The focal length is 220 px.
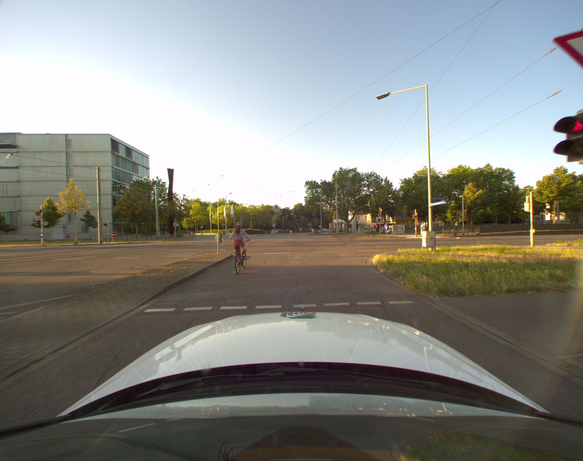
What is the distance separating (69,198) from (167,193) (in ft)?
130

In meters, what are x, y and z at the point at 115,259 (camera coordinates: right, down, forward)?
(-9.95, 1.63, 12.08)

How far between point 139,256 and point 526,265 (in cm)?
1777

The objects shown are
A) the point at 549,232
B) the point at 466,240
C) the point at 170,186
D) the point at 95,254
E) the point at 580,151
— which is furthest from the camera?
the point at 170,186

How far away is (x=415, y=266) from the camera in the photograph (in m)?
7.49

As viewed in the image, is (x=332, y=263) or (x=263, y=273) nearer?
(x=263, y=273)

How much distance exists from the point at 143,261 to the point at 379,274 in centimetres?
1113

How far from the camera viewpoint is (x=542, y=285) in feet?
16.2

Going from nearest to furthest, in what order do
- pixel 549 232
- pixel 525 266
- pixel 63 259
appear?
pixel 525 266
pixel 63 259
pixel 549 232

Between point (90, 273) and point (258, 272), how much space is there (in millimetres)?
6546

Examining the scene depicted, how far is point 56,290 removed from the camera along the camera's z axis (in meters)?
5.82

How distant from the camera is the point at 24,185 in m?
54.4

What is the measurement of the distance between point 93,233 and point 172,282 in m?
68.8

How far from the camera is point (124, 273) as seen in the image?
8.13 metres

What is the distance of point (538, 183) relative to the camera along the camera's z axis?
26711 millimetres

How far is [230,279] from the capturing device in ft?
21.8

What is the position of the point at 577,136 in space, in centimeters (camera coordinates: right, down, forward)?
(341, -111, 264)

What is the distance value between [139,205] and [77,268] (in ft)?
151

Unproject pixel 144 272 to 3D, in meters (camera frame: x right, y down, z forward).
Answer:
(-5.08, 1.43, 7.34)

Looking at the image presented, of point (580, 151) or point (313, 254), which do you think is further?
point (313, 254)

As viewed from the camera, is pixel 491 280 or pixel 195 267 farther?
pixel 195 267

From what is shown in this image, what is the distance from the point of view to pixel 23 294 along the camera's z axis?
18.1 feet

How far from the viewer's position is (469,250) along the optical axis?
1153 centimetres
